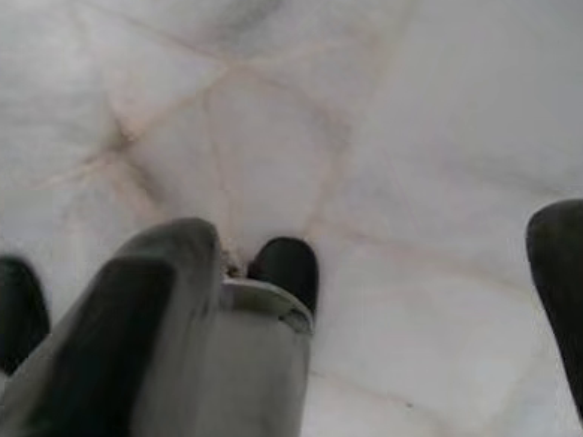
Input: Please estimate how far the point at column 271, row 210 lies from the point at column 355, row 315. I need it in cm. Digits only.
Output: 14.0
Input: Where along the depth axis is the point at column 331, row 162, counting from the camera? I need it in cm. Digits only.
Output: 61.8
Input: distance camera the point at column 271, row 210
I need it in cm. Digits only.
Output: 62.8
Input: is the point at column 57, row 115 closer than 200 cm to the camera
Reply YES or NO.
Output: YES
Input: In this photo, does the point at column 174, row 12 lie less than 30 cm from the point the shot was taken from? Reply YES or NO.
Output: NO
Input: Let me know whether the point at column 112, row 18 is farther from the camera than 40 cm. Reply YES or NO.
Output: YES
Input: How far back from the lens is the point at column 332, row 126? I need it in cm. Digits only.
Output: 61.4
